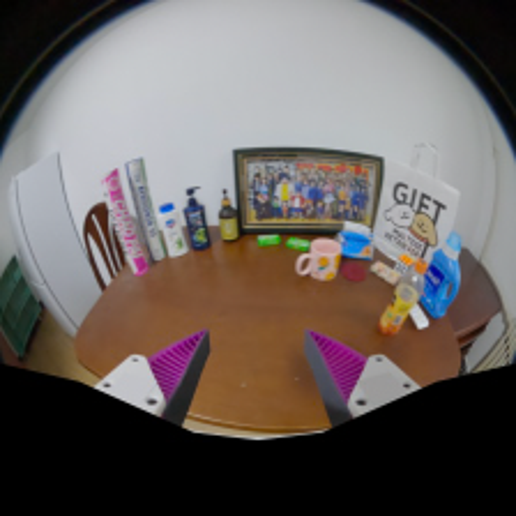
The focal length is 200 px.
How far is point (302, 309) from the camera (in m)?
0.50
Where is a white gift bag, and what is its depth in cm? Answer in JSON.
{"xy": [415, 213], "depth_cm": 51.1}
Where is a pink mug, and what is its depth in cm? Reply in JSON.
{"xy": [325, 254], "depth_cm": 54.2}
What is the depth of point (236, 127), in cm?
69.8
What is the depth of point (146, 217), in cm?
61.6
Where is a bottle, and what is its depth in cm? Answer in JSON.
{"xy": [408, 289], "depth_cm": 32.3}
